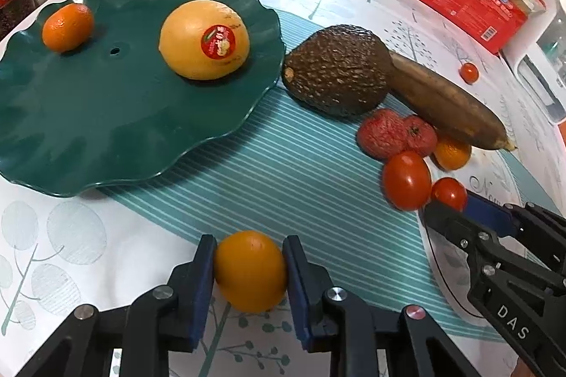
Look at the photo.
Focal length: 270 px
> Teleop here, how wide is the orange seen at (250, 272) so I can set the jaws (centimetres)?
3.1 centimetres wide.
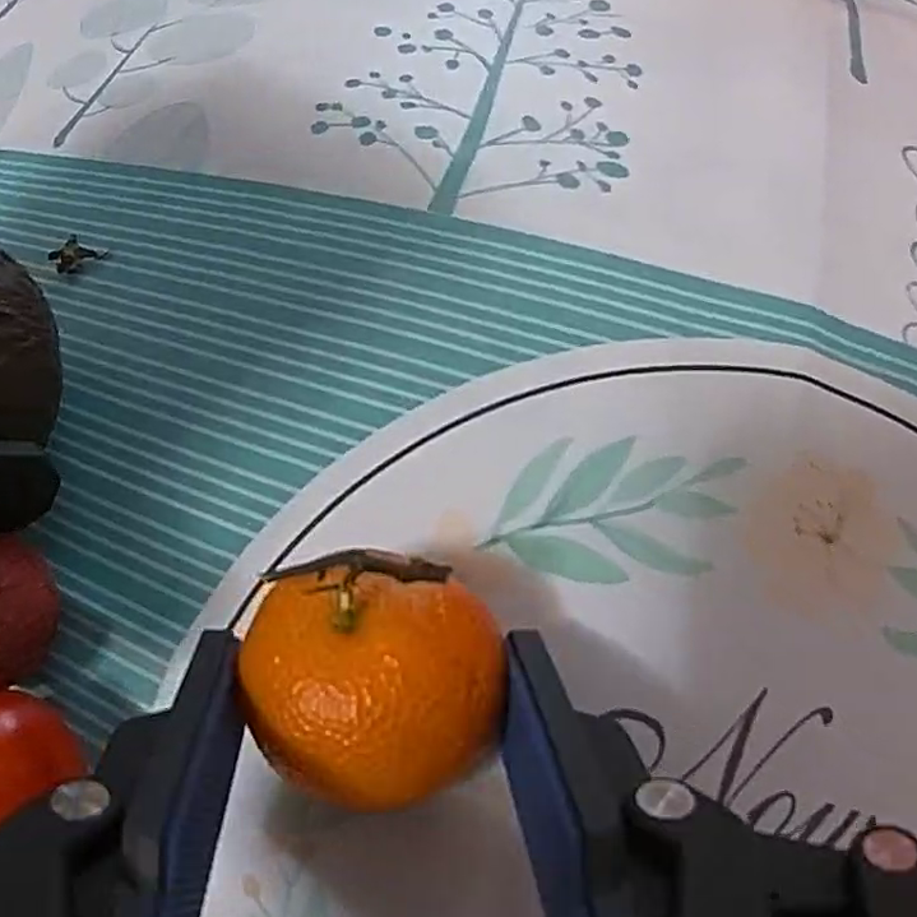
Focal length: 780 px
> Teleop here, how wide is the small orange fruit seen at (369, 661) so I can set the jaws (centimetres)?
3.8 centimetres wide.
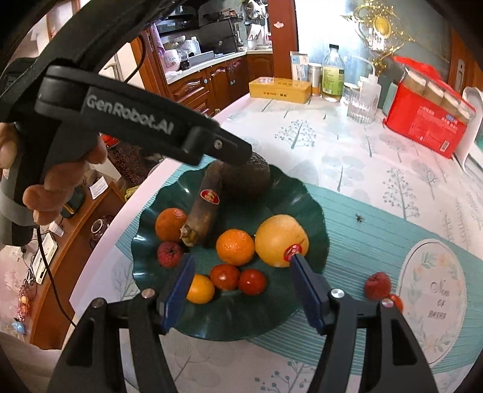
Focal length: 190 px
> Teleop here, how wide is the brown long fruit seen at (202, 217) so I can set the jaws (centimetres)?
2.9 centimetres wide.
